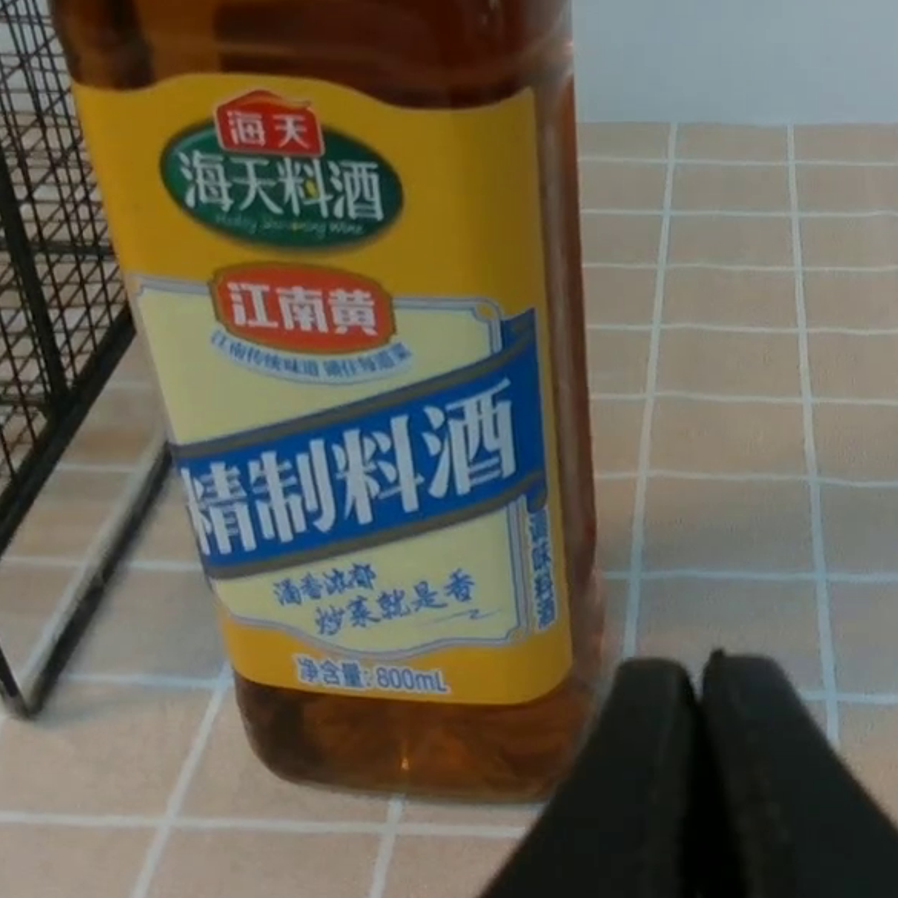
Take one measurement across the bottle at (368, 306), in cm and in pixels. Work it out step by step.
Actual size: about 7.6 cm
Edge pixels: (136, 318), (581, 296)
Size in the image = sqrt((581 - 136)^2 + (318 - 296)^2) = 446 px
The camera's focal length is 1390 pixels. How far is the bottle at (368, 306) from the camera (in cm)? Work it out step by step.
Depth = focal length * actual size / size in the image = 1390 * 7.6 / 446 = 23.7 cm
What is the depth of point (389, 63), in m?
0.20
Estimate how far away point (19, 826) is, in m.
0.31
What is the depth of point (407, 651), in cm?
27.7
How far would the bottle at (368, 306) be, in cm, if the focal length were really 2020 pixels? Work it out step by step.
Depth = focal length * actual size / size in the image = 2020 * 7.6 / 446 = 34.4 cm
